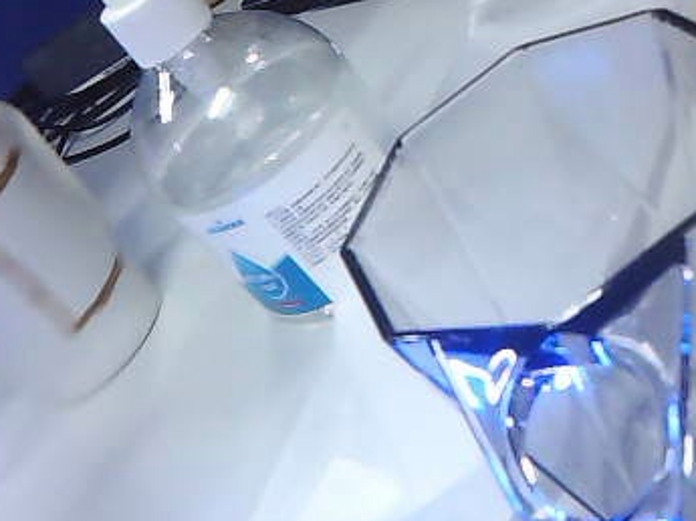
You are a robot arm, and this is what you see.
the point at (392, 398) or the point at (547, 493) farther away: the point at (392, 398)
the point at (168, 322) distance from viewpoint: 0.41 m
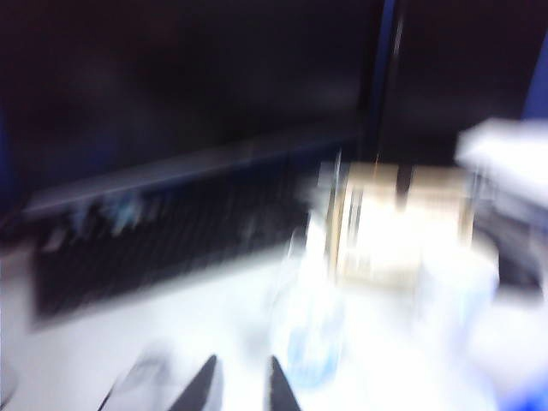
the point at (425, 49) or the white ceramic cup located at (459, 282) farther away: the point at (425, 49)
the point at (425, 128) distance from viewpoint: 0.81 m
